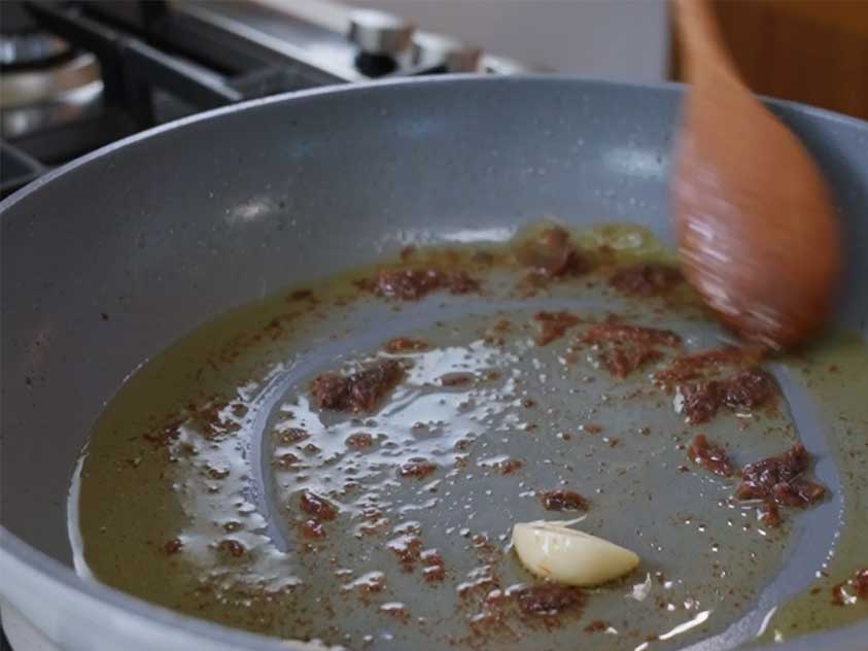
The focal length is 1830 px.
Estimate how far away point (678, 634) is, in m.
0.412
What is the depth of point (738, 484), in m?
0.453
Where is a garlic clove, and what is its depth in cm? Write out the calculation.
Location: (569, 554)
Opposite edges: (512, 540), (634, 568)
Span in the image = √((634 - 512)² + (568 - 540)²) = 125 px
Physical span ≈ 2.9 cm
Depth = focal length · physical span / span in the image = 1830 · 2.9 / 125 = 42.5 cm
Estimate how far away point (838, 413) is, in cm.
47.9
